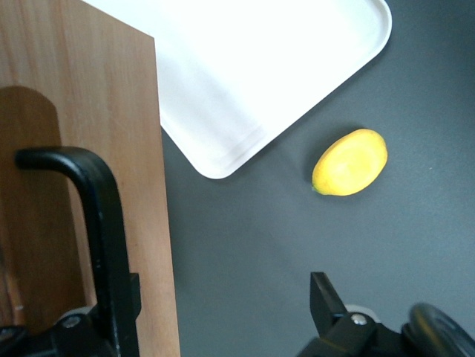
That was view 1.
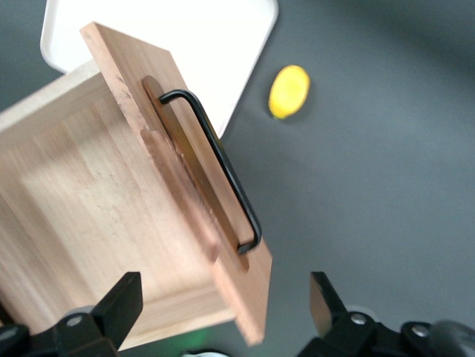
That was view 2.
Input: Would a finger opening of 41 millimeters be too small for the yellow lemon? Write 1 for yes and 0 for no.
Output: 1
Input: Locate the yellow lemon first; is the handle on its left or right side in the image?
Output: left
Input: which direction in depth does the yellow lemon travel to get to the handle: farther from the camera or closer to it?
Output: closer
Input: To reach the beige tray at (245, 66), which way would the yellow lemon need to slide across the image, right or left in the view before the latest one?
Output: left
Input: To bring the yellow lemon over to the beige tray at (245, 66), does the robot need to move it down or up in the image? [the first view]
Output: up
